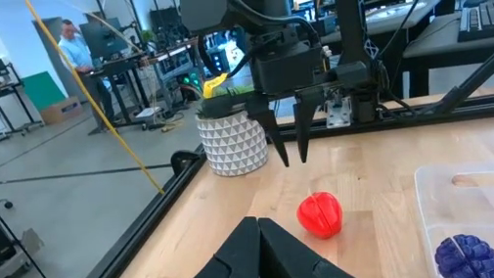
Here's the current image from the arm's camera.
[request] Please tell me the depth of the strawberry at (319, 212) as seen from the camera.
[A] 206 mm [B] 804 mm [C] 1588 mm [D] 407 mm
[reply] D
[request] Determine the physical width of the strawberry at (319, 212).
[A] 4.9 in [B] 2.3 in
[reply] B
